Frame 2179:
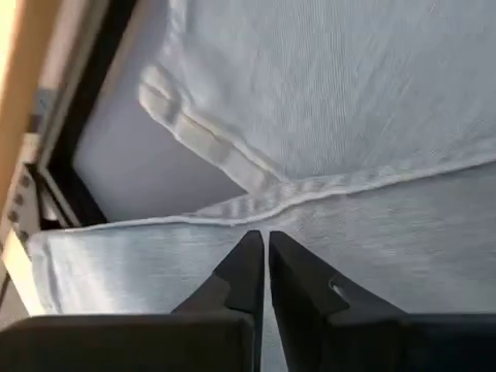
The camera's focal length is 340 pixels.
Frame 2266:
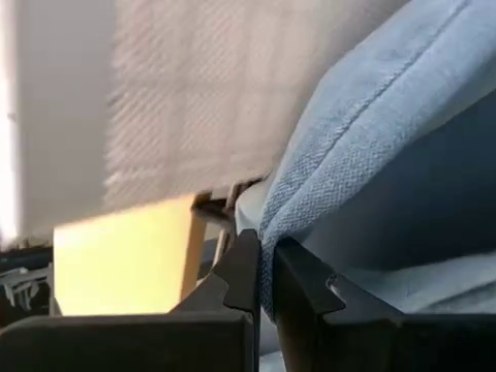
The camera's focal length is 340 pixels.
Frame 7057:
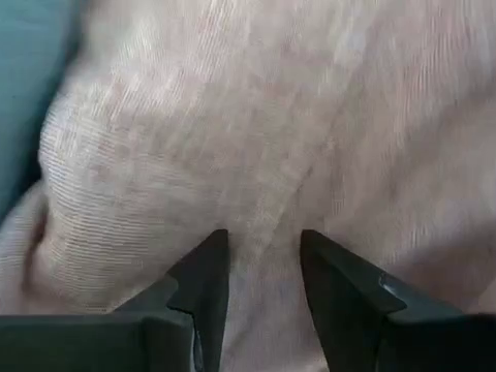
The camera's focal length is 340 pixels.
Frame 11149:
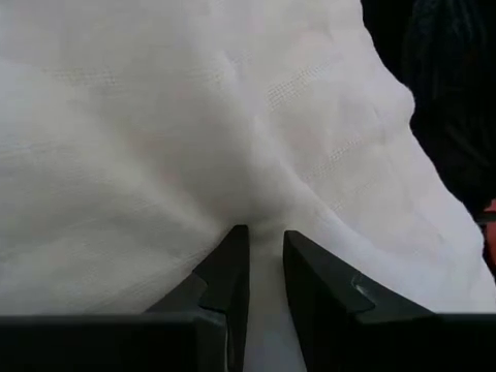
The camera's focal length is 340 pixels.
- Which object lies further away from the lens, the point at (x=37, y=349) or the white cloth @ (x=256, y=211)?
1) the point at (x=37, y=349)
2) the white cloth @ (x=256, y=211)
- 2
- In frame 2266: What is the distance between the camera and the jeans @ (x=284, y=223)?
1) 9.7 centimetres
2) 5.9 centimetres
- 1
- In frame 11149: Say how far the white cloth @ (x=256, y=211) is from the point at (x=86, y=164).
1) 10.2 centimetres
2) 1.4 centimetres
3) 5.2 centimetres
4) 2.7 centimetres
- 3
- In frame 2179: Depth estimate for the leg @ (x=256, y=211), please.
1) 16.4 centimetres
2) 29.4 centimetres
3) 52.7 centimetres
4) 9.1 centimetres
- 1
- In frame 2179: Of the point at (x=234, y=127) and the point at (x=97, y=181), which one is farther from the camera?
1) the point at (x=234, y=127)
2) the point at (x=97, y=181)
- 2
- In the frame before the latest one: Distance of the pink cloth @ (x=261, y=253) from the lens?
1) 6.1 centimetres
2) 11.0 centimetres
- 2
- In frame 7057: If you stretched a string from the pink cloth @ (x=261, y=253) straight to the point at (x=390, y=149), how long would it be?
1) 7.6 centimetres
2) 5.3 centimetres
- 2
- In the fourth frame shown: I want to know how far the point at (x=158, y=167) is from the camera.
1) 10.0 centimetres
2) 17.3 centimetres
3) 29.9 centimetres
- 1
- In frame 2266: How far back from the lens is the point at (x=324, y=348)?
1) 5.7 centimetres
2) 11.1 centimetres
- 1
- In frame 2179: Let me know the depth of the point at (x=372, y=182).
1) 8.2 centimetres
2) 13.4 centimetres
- 2
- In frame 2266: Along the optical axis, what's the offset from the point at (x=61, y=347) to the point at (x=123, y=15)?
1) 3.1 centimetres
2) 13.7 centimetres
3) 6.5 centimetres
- 3
